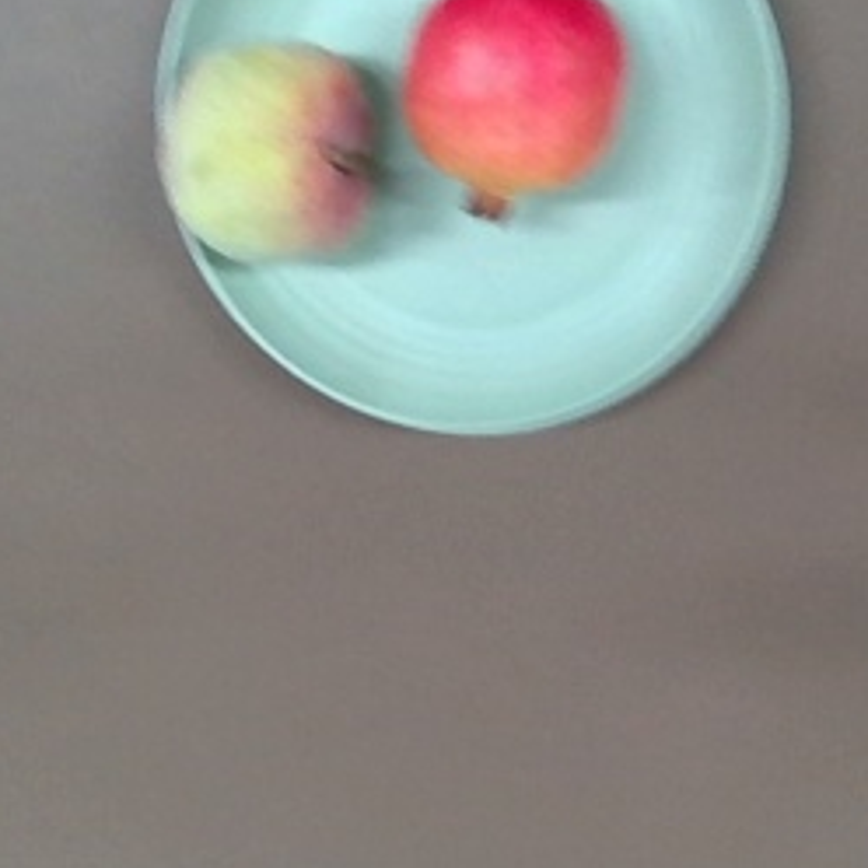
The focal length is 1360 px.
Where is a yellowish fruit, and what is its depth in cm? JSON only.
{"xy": [267, 152], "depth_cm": 47.4}
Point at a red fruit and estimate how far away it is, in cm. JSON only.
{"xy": [516, 85], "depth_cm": 44.4}
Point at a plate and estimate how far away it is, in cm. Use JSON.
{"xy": [617, 295], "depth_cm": 52.2}
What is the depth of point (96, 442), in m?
0.56
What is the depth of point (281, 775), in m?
0.59
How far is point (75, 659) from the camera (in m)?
0.59
